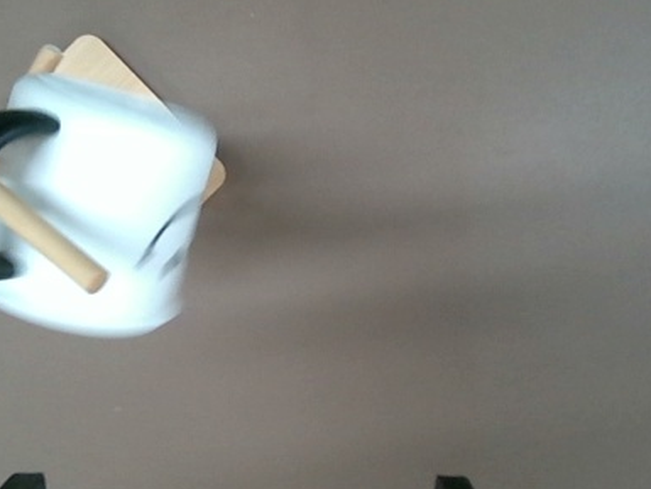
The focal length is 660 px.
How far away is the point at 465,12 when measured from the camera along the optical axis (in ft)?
1.842

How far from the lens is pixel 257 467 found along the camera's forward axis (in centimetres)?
56.0

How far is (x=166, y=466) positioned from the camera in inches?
21.64

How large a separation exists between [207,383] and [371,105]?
0.272 m

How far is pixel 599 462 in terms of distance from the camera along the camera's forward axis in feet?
1.969

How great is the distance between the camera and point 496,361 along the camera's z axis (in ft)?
1.910

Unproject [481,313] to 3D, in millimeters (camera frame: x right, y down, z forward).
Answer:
(135, 61, 578)

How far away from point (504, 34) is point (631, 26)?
11.2 centimetres

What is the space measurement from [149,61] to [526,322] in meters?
0.390

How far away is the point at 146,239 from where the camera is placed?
267 mm

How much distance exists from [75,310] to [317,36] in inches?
14.39

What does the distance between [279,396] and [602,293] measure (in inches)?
11.73

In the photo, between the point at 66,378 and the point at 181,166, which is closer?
the point at 181,166

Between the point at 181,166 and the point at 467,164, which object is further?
the point at 467,164

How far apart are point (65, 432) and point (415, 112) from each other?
40.1 cm

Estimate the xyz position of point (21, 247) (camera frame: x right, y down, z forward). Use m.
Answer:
(-0.116, 0.001, 0.241)

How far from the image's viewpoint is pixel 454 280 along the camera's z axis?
1.881 ft

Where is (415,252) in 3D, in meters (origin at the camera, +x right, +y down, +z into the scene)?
(0.076, 0.008, 0.568)

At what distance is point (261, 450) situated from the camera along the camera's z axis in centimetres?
56.0

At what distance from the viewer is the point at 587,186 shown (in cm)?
58.4

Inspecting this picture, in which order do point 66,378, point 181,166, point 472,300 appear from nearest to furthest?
point 181,166 < point 66,378 < point 472,300

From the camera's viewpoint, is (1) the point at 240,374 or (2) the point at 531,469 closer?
(1) the point at 240,374

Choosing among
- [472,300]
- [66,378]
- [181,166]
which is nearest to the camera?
[181,166]
